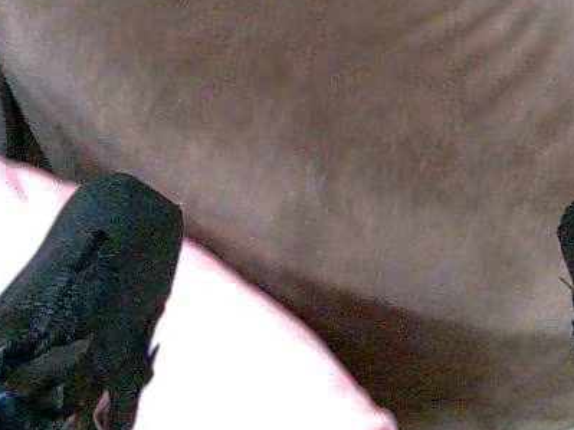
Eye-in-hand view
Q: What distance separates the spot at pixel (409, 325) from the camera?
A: 11.0 inches.
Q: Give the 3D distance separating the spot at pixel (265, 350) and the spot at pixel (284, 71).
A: 5.4 inches.
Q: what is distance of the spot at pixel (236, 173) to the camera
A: 11.0 inches.
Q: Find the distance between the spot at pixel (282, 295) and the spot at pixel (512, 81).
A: 6.5 inches.
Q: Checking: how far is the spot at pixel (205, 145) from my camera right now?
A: 11.2 inches.
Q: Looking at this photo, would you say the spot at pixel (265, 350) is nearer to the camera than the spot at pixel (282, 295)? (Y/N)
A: Y.
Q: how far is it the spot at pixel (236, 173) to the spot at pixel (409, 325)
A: 4.3 inches.
